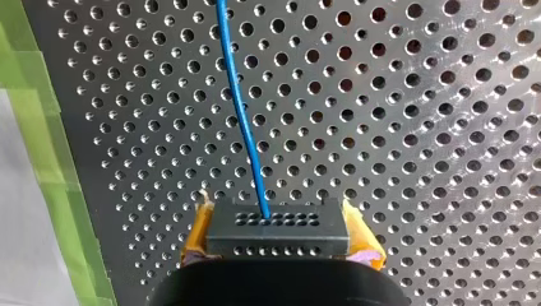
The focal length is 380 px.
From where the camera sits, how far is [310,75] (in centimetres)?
24.9

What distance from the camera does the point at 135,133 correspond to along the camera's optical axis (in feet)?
0.951

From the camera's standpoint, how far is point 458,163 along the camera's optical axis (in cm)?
25.7

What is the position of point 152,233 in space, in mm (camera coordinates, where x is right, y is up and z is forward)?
(-103, -60, 330)

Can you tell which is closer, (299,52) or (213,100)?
(299,52)

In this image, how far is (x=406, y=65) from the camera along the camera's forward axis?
236 millimetres

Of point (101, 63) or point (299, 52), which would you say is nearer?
point (299, 52)

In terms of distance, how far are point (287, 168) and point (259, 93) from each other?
0.058 m

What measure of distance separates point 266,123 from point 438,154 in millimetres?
118

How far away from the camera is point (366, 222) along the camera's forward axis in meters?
0.289

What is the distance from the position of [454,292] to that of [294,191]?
0.150 m

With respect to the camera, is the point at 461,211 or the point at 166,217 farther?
the point at 166,217

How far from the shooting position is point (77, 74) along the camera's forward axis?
0.278m

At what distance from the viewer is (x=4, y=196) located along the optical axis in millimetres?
348

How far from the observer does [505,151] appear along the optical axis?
0.813 ft

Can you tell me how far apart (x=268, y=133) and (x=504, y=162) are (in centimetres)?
15.8

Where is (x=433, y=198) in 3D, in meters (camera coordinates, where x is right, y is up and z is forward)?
(0.113, -0.024, 0.271)
